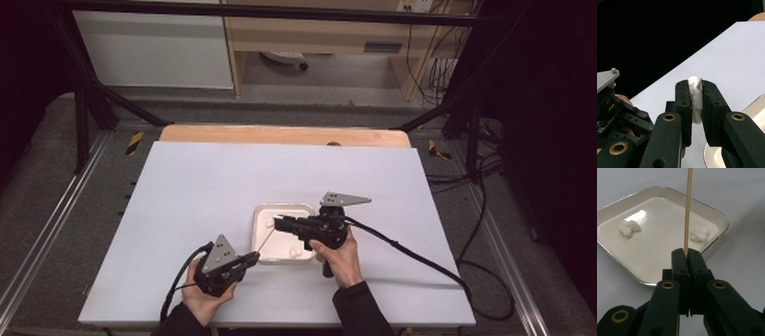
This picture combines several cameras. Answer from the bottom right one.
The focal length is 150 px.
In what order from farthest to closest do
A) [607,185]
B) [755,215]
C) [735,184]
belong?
[735,184] > [607,185] > [755,215]

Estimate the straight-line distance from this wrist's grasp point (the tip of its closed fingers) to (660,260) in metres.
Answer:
0.068

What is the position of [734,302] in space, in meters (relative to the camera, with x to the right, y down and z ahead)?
(0.020, 0.019, 0.060)

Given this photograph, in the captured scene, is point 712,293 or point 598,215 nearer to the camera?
point 712,293

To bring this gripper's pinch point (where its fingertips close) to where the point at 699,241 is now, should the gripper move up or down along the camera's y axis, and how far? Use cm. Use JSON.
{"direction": "up", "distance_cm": 2.1}

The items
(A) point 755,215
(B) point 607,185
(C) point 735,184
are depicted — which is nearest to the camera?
(A) point 755,215

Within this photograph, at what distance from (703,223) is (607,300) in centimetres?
16.0

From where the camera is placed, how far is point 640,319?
6.0cm

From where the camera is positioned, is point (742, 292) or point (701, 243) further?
point (701, 243)

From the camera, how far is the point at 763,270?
18.3 centimetres

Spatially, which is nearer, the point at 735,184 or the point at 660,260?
the point at 660,260

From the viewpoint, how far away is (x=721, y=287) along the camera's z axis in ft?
0.229

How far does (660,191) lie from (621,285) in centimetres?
17.7

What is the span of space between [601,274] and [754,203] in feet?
0.890

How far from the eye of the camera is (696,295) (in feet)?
0.253

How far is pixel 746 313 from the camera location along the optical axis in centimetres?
5.4

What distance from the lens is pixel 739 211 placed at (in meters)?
0.258

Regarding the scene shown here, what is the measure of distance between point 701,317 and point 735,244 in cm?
11.1

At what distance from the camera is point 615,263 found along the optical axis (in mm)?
170

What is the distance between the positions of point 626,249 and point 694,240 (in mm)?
86

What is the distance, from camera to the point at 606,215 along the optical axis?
8.26 inches

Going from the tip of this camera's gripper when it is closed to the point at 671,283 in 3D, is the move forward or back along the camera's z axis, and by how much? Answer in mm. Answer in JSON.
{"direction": "back", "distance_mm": 42}

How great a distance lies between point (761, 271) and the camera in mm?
182

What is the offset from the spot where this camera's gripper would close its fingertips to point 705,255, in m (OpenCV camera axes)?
(0.030, -0.004, 0.077)

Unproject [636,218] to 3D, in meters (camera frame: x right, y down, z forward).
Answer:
(-0.067, -0.051, 0.224)

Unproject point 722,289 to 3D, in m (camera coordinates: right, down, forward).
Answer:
(0.018, 0.016, 0.068)

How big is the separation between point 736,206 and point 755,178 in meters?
0.132
